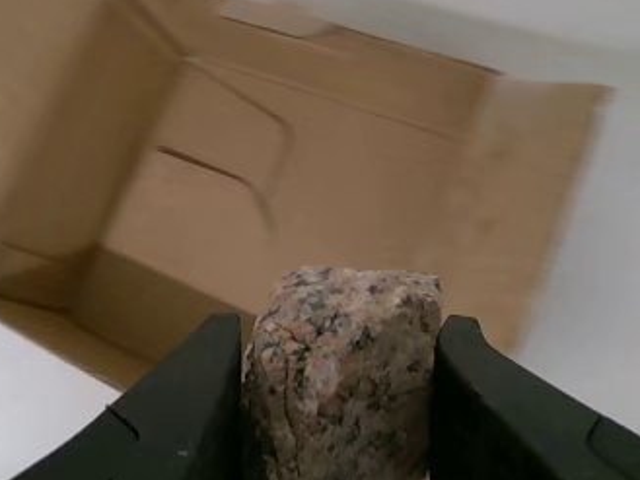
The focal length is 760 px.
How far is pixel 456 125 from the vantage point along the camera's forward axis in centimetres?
42.5

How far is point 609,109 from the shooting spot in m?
0.430

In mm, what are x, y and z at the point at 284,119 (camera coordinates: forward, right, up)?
(478, -23, 77)

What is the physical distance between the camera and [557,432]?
73 mm

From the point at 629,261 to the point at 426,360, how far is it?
34.7 cm

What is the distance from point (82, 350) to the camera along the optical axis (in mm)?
412

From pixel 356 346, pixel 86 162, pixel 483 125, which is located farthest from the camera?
pixel 86 162

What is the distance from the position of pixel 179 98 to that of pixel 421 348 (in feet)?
1.426

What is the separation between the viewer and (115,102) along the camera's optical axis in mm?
460

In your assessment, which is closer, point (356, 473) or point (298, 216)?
point (356, 473)

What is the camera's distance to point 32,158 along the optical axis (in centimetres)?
41.0

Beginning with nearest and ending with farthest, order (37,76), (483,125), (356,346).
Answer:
(356,346) < (483,125) < (37,76)

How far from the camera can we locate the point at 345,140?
462mm

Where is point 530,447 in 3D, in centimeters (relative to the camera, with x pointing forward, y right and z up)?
(7.0, 1.9, -1.9)

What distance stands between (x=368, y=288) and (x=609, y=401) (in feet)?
1.108

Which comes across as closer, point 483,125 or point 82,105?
point 483,125

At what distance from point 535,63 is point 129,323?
294mm

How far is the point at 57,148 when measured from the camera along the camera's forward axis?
42.6 cm

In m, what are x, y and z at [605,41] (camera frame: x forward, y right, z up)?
(0.440, 0.163, 0.114)

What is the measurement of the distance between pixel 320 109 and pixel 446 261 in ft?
0.626

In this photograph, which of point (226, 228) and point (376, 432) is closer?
point (376, 432)

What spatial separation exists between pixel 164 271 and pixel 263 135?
0.107m

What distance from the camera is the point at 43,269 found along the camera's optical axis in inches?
17.91
